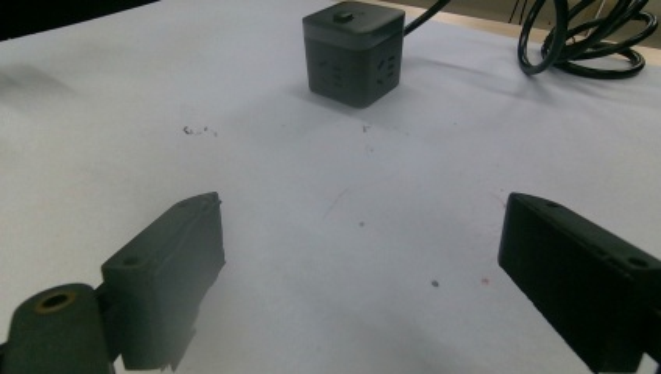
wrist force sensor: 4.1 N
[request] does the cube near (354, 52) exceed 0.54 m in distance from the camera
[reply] nope
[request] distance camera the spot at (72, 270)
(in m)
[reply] 0.166 m
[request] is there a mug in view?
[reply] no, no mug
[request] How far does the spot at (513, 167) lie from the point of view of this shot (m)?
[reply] 0.201 m
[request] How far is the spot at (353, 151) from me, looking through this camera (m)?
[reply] 0.221 m
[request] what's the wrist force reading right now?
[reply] 4.1 N
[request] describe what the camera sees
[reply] A black cube-shaped power strip with a cord sits on a white surface between two dark gripper fingers, with a coil of black cable at the back right.
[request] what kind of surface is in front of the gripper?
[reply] white tabletop with a few small marks
